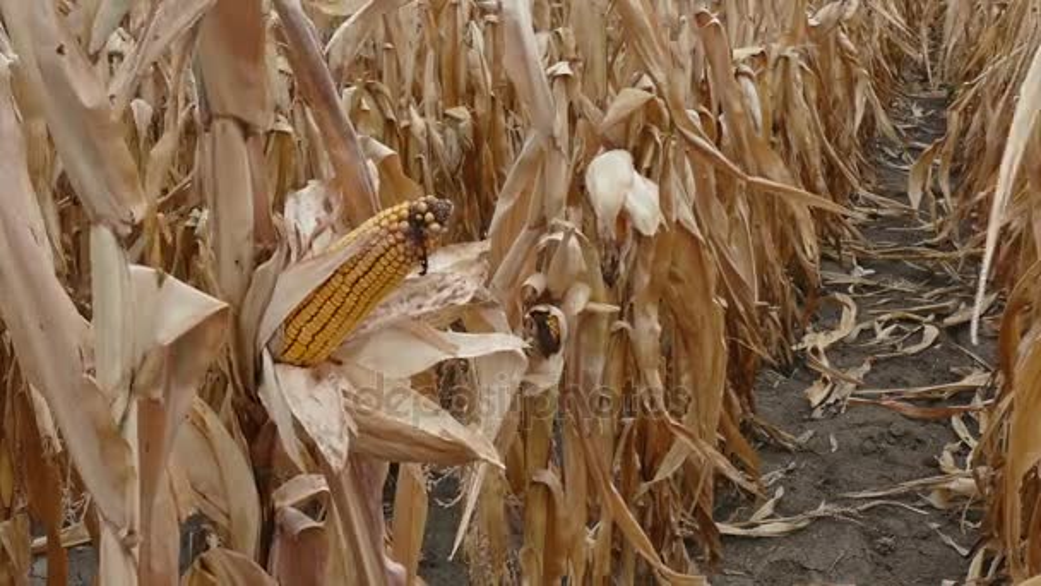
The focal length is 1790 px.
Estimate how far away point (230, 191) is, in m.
1.334
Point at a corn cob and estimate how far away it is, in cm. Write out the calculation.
Position in the image: (363, 278)
Edge pixels: (283, 360), (439, 199)
Apparent size = √((439 - 283)² + (360 - 199)²) = 224 px
Physical size ≈ 16.5 cm
Depth = focal length × physical size / apparent size = 1790 × 16.5 / 224 = 131.9 cm
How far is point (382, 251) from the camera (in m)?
1.296
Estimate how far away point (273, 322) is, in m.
1.347
